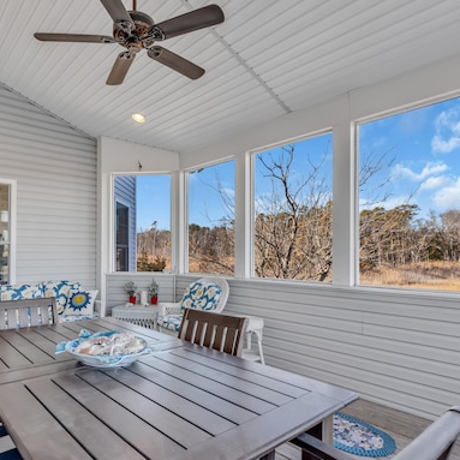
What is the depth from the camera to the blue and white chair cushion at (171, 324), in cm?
409.0
